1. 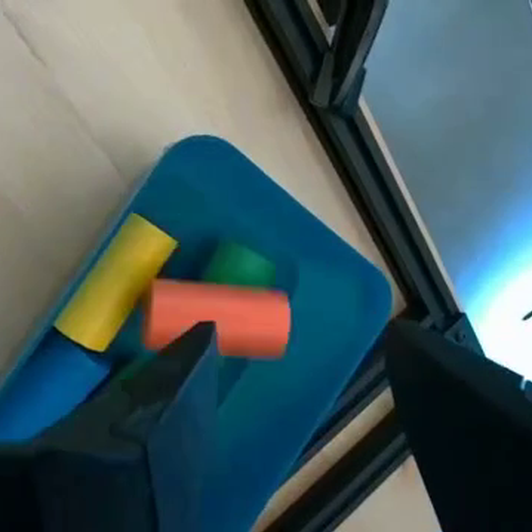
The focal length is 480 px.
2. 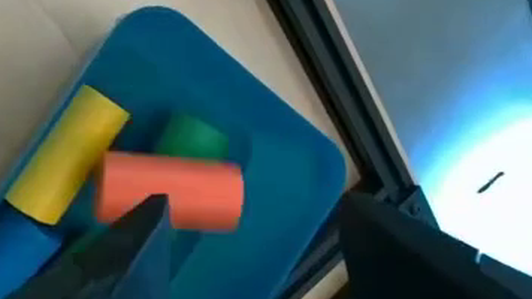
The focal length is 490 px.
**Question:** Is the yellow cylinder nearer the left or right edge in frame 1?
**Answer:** Left.

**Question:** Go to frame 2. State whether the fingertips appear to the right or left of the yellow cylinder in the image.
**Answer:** Right.

